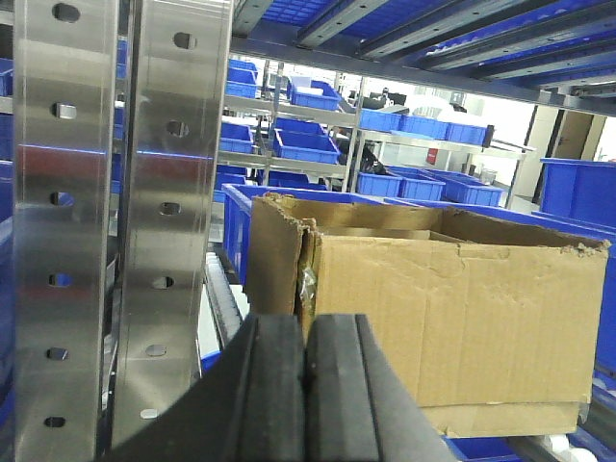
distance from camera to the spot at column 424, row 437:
7.1 cm
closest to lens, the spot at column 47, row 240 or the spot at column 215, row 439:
the spot at column 215, row 439
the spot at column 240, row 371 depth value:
8.7 cm
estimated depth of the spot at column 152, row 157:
26.6 cm
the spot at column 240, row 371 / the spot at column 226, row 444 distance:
1.9 cm
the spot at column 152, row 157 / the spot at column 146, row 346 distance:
12.2 cm
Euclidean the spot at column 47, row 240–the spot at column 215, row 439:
22.4 cm
